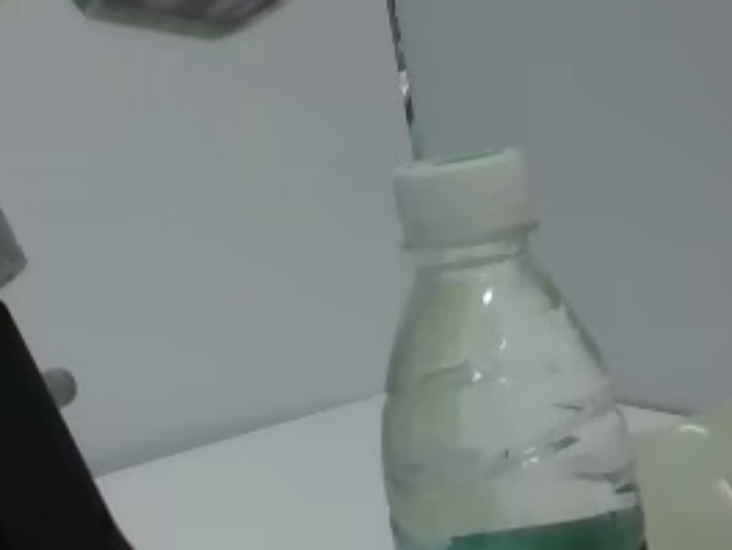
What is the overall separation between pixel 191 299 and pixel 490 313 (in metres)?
0.547

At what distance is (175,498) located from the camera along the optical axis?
0.827 metres

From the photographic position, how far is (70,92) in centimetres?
88.1

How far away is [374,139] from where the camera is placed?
3.153 feet

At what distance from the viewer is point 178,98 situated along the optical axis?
90.7 centimetres

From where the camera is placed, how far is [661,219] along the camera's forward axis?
80.5cm

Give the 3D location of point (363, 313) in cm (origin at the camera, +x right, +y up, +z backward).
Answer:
(-0.2, -2.2, -96.6)

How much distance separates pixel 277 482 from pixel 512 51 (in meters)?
0.255

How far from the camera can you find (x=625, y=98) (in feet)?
2.642

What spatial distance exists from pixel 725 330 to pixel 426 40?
0.258 m

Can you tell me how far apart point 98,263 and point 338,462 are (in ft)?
0.568

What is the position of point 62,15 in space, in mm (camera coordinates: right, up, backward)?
(-161, 138, -875)

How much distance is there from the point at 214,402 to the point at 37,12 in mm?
235

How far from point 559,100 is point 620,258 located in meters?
0.085

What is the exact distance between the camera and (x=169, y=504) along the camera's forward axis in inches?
32.12

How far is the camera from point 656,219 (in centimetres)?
80.9

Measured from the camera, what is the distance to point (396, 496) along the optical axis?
0.401 metres

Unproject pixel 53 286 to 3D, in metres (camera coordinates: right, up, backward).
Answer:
(-0.167, -0.006, -0.887)
